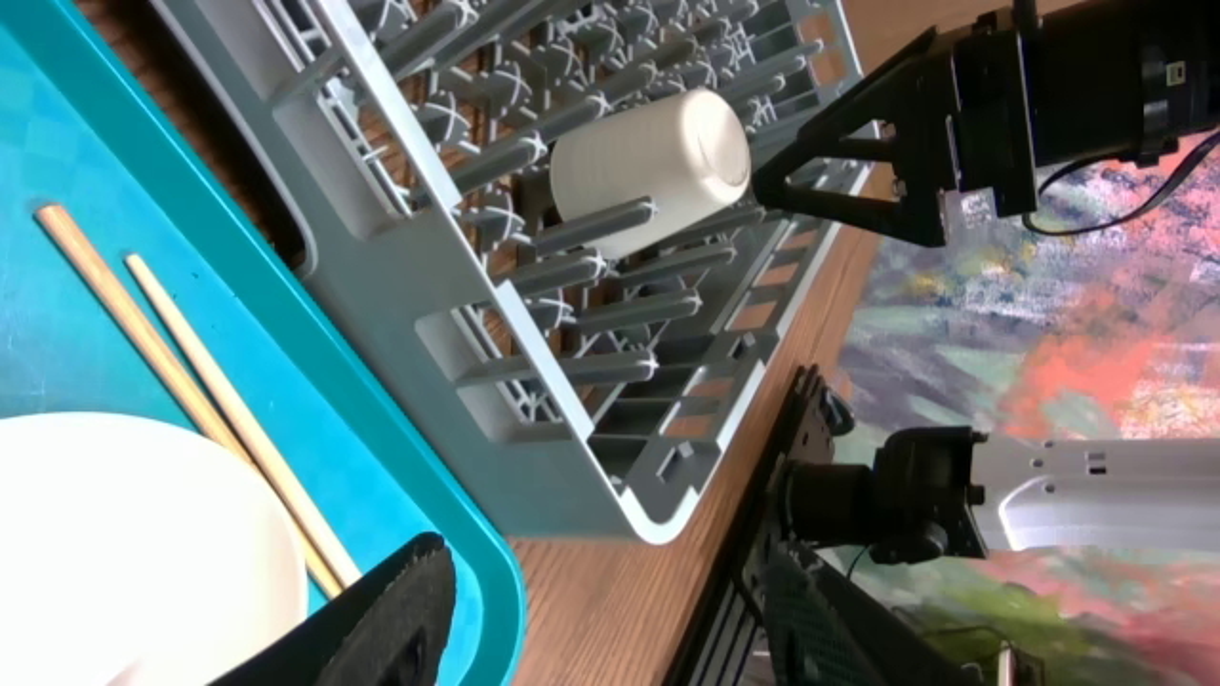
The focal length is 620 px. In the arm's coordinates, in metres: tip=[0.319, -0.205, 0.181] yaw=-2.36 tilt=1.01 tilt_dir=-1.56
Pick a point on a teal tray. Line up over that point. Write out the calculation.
Teal tray: at (96, 153)
Spot straight below the gripper: (260, 512)
Gap right in the image ≈ -0.048 m
Gap up in the image ≈ 0.118 m
Image right, in the arm's axes = (cos(yaw), sin(yaw)) = (cos(-2.36), sin(-2.36)) = (-0.710, -0.704)
Image up, in the arm's axes = (-sin(yaw), cos(yaw)) = (0.704, -0.710)
Move = gap right × image right + gap up × image up = -0.048 × (-0.710, -0.704) + 0.118 × (0.704, -0.710) = (0.117, -0.050) m
Goal = tip + move = (0.319, -0.205) + (0.117, -0.050) = (0.436, -0.255) m
Distance to move = √(0.117² + (-0.050)²) = 0.127 m
Already lined up (within 0.02 m)? 0.127 ≥ 0.02, so no
